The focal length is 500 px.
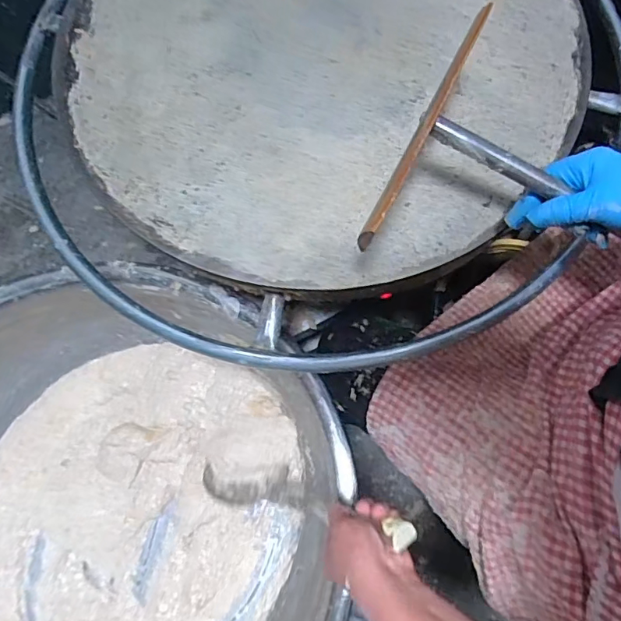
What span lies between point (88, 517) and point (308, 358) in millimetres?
460

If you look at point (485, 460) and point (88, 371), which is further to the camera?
point (88, 371)

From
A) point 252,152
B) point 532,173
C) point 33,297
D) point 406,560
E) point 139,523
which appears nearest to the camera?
point 532,173

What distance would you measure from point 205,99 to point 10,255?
806 millimetres

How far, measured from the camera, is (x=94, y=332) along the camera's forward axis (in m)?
0.79

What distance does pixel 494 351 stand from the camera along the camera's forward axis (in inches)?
22.30

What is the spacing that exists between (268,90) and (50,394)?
1.830ft

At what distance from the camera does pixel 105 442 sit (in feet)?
2.52

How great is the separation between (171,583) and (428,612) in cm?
45.8

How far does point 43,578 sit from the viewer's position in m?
0.77

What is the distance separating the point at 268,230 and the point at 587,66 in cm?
39.2

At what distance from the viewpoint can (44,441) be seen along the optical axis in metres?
0.80

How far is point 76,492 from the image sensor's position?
772mm

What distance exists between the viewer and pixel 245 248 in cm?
48.7

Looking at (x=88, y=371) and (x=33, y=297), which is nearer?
(x=33, y=297)

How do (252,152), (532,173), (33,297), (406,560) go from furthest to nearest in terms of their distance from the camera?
(33,297) → (252,152) → (406,560) → (532,173)

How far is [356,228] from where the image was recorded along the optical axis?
0.48 m

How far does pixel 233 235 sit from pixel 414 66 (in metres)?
0.27

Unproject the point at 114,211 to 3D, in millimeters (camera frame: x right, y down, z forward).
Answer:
(-186, -101, 517)

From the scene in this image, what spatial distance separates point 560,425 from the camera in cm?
43.5

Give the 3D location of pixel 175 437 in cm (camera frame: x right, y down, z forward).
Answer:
(-18.2, 17.4, 76.9)

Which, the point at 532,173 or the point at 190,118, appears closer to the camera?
the point at 532,173

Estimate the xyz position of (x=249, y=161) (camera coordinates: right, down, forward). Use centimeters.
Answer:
(-5.8, -15.4, 50.8)
